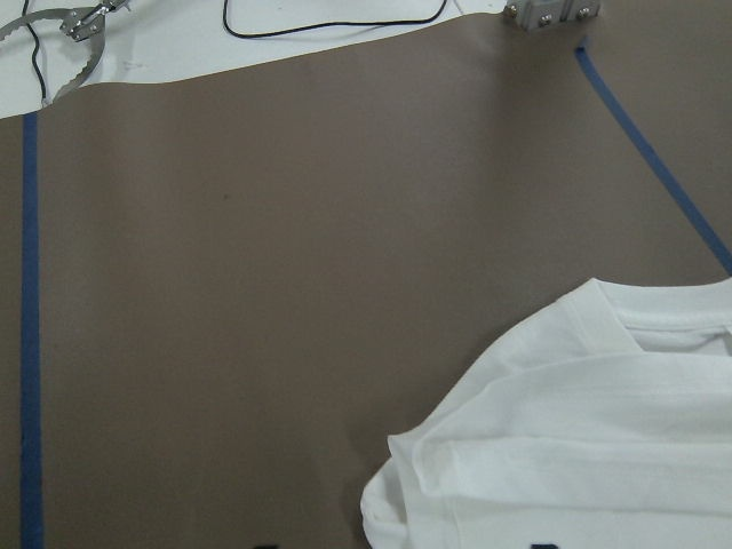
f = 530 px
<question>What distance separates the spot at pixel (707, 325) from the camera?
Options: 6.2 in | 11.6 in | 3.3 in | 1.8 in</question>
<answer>11.6 in</answer>
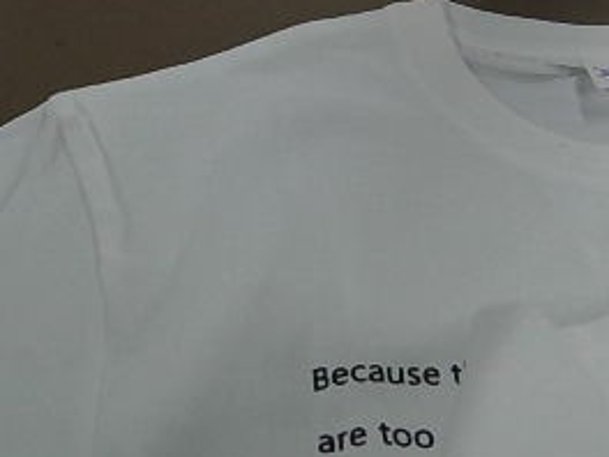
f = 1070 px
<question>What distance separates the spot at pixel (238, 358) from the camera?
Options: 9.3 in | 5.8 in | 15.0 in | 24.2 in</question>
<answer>15.0 in</answer>
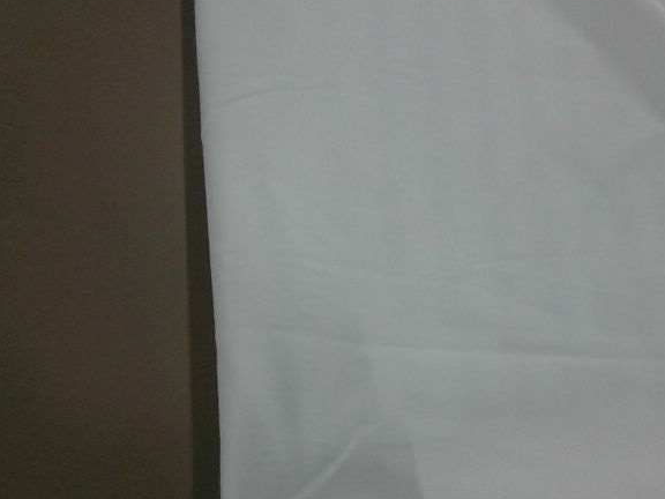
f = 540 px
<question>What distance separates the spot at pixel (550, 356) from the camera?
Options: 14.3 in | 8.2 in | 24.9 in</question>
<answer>8.2 in</answer>
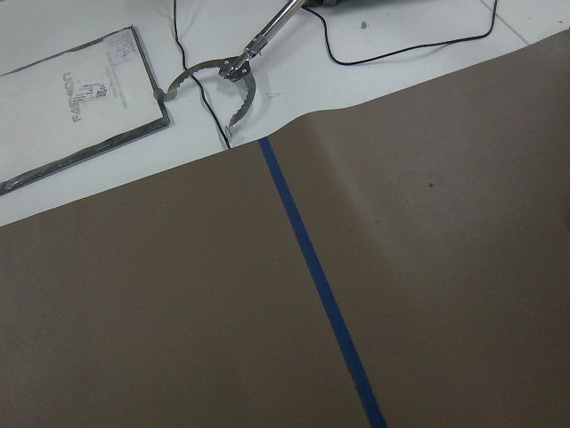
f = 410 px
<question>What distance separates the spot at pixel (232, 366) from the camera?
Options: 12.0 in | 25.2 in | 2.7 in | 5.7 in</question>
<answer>12.0 in</answer>
